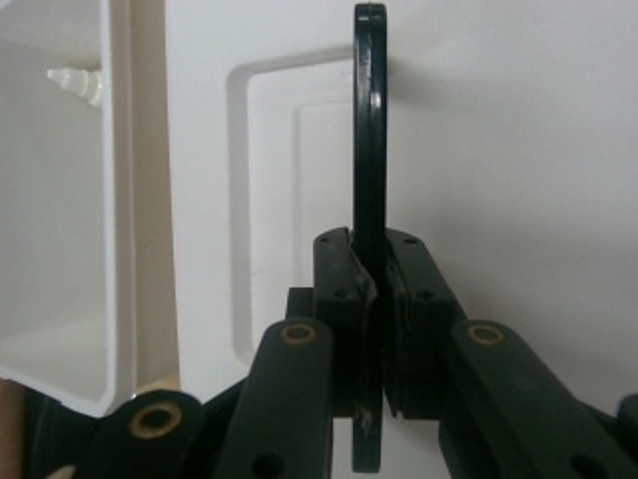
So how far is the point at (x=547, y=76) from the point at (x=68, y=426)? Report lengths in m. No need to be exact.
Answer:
Best guess: 0.55 m.
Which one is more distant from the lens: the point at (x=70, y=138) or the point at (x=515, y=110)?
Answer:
The point at (x=70, y=138), by depth.
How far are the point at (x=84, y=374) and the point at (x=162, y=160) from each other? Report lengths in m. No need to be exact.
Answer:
Close to 0.14 m.
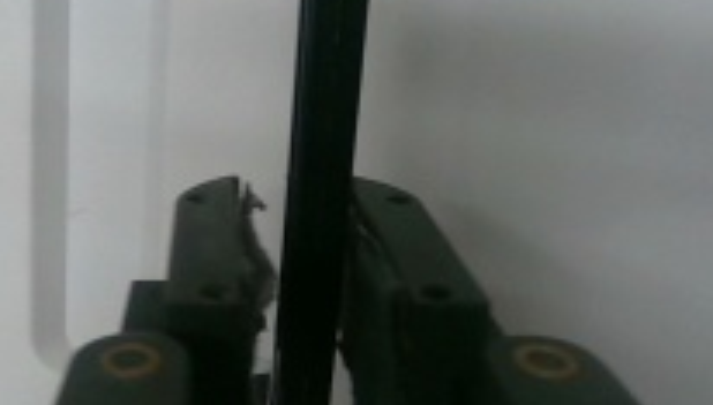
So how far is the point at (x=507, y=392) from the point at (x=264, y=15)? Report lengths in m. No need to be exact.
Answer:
Best guess: 0.08 m.
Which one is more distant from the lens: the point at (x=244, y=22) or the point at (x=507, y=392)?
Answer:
The point at (x=244, y=22), by depth.
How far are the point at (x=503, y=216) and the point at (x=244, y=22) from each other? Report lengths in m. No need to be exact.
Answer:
Close to 0.06 m.
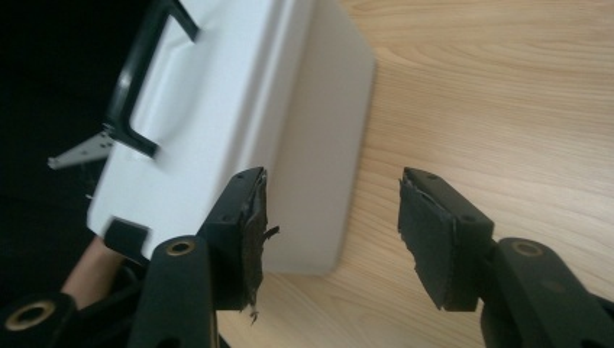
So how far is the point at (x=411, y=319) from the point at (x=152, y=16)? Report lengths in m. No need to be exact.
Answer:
Best guess: 0.26 m.
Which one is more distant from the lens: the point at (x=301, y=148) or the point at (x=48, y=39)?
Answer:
The point at (x=48, y=39), by depth.
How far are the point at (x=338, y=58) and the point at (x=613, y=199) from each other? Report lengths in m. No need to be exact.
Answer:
Close to 0.19 m.
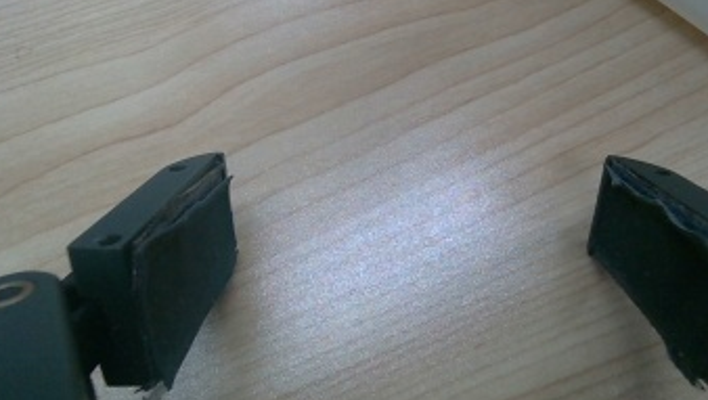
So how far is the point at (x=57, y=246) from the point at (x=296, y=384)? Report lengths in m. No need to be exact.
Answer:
Best guess: 0.07 m.
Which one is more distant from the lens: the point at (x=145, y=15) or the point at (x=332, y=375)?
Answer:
The point at (x=145, y=15), by depth.
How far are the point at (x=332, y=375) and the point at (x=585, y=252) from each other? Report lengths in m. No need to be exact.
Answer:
Close to 0.07 m.
